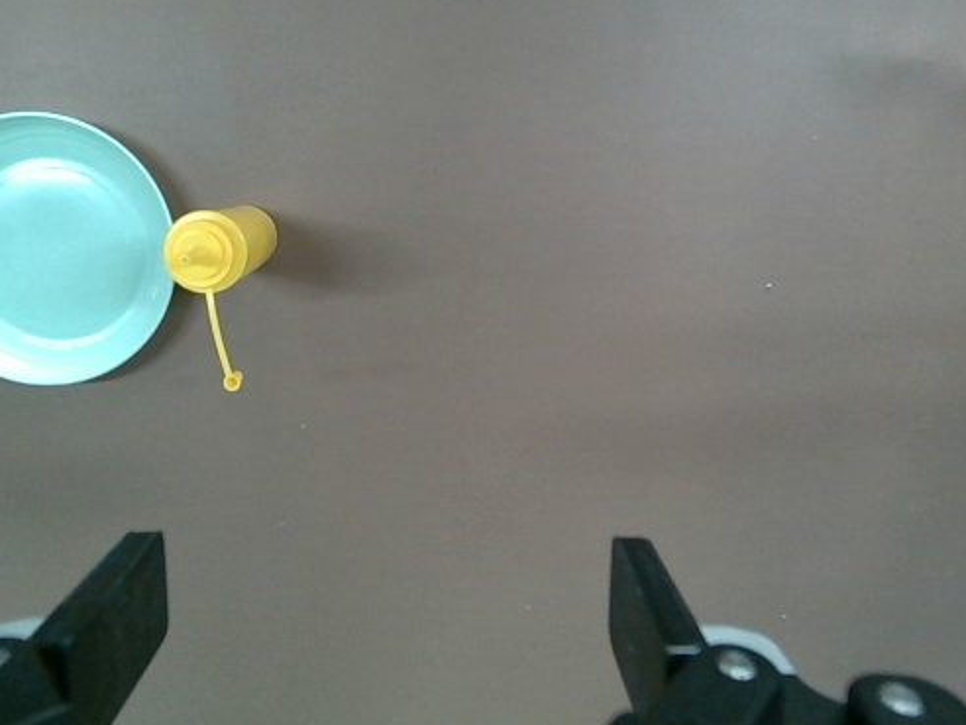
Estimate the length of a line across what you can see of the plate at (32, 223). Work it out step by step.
Actual size ≈ 19.8 cm
Edges: (31, 112), (39, 383)
Size in pixels = √((39 − 31)² + (383 − 112)²) = 271 px
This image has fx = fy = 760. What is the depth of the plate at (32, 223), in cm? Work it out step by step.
Distance = focal length × actual size ÷ size in pixels = 760 × 19.8 ÷ 271 = 55.5 cm
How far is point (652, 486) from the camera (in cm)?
61.2
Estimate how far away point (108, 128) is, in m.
0.56
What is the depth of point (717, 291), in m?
0.59
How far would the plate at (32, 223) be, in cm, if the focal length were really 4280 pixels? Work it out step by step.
Distance = focal length × actual size ÷ size in pixels = 4280 × 19.8 ÷ 271 = 312.7 cm
